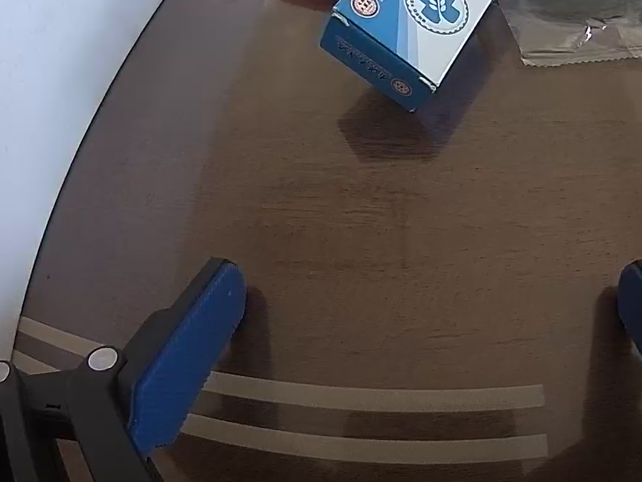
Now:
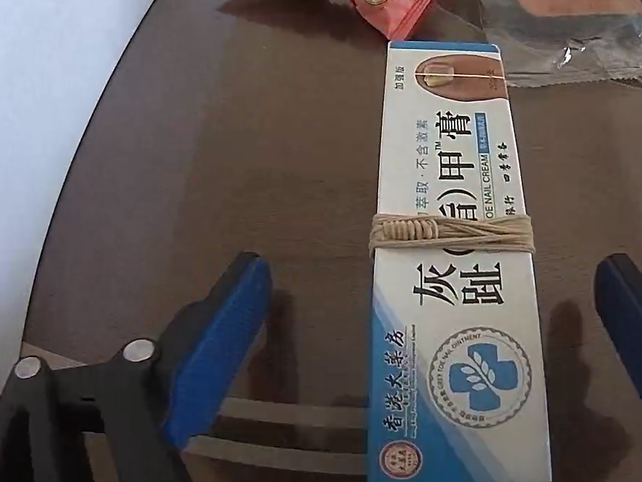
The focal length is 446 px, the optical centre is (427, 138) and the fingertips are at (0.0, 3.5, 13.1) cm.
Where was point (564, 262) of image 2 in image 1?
[585, 247]
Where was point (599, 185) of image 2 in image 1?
[623, 165]
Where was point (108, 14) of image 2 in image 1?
out of view
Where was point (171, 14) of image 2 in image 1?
[189, 1]
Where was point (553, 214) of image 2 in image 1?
[574, 198]
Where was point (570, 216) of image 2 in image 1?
[593, 199]
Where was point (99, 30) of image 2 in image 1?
[114, 14]
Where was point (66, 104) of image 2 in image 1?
[77, 81]
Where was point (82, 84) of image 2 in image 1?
[95, 64]
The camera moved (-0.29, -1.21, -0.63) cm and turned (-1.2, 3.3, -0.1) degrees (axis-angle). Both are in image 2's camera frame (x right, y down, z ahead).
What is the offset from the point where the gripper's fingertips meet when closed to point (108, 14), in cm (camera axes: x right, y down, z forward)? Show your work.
Same point in image 1: out of view, so can't triangulate
Estimated depth ≈ 16.9 cm
Right of the camera ≈ -15.4 cm
Down from the camera ≈ -6.0 cm
Offset = (right, down, depth) − fingertips = (-15.4, -6.0, 16.9) − (0.0, 3.5, 13.1) = (-15.4, -9.5, 3.8) cm
Would closing now pinch that exact spot? no
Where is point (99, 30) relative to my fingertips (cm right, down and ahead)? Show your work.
Same point in image 1: (114, 14)
Lens distortion: too large to triangulate
Estimated depth ≈ 16.3 cm
Right of the camera ≈ -15.3 cm
Down from the camera ≈ -5.0 cm
Offset = (right, down, depth) − fingertips = (-15.3, -5.0, 16.3) − (0.0, 3.5, 13.1) = (-15.3, -8.5, 3.2) cm
Would closing now pinch that exact spot? no
